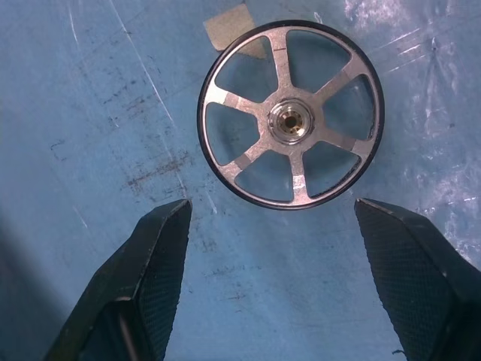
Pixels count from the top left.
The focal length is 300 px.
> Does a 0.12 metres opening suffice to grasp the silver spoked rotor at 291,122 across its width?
Yes.
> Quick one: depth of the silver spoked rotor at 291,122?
That's 13.2 centimetres.
